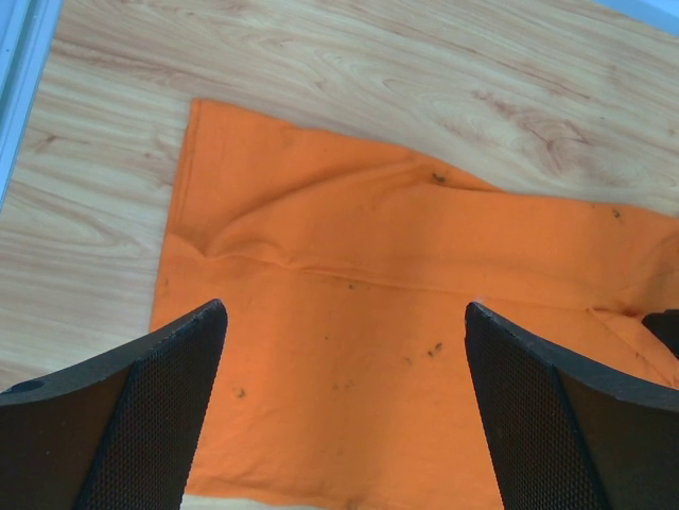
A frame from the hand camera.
What is the distance between the camera and the flat cloth at pixel 350,244, in meters? Digits only.

0.343

Would the spot at 61,166 be farther from the viewpoint than the spot at 501,126? (Y/N)

N

Estimate how far the flat cloth at pixel 350,244 lies from the spot at 460,351 in the physical scene. Answer in meters. Digits only.

0.136

What's the camera depth reading for the spot at 215,53, in meters? Digits only.

0.329

The spot at 501,126 from the spot at 20,156, distance, in meters? Digits only.

0.391

